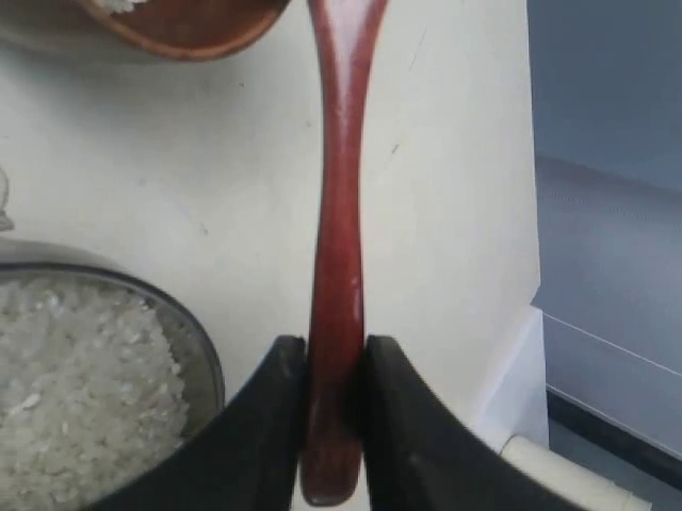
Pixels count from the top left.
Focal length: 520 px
distance the surface at (419, 266) to the surface at (344, 248)	11.8 inches
the surface at (663, 409) camera depth	64.5 inches
measured depth of the surface at (215, 157)	8.4 inches
range delta the surface at (27, 422) minus the surface at (344, 248)	1.3 inches
the surface at (663, 409)–the surface at (27, 422) distance	75.3 inches
